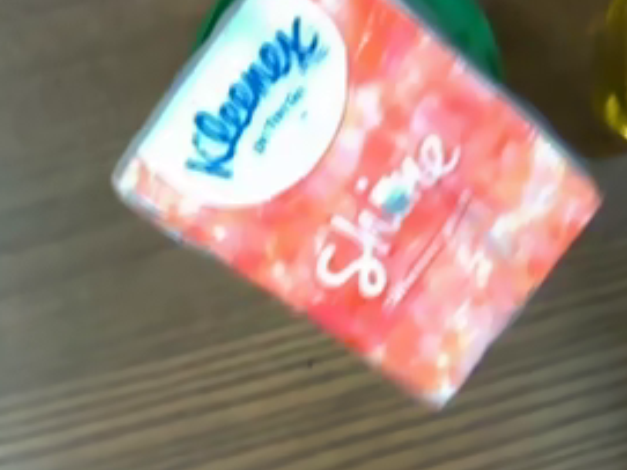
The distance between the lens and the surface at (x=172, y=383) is 24.7 centimeters.
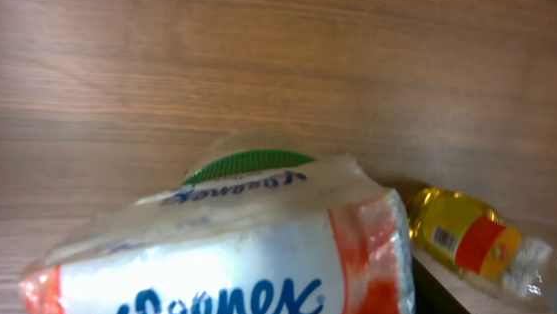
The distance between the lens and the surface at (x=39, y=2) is 24.5 centimeters.
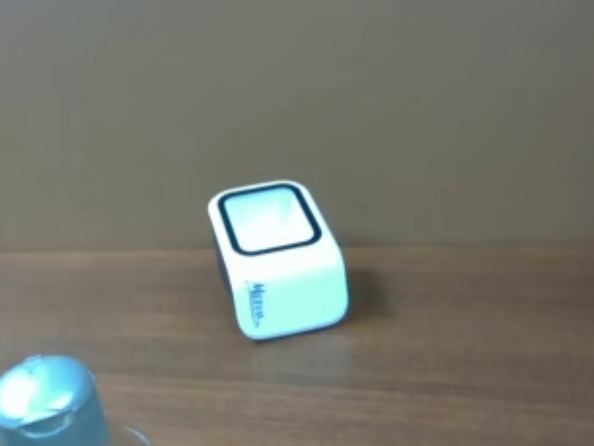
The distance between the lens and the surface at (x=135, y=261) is 65.9 centimeters.
